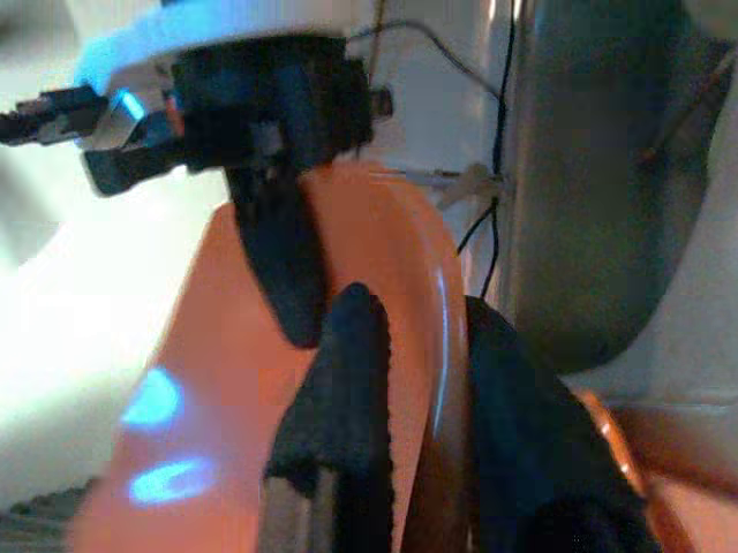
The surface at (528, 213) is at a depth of 507 mm.
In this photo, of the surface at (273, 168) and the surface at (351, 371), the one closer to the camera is the surface at (351, 371).
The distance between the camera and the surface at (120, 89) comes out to 159 mm.
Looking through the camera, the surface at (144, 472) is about 223 mm away.
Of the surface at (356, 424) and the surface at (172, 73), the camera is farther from the surface at (172, 73).
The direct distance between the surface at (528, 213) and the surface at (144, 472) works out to 432 mm.
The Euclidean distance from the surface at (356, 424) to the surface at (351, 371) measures 9 mm.
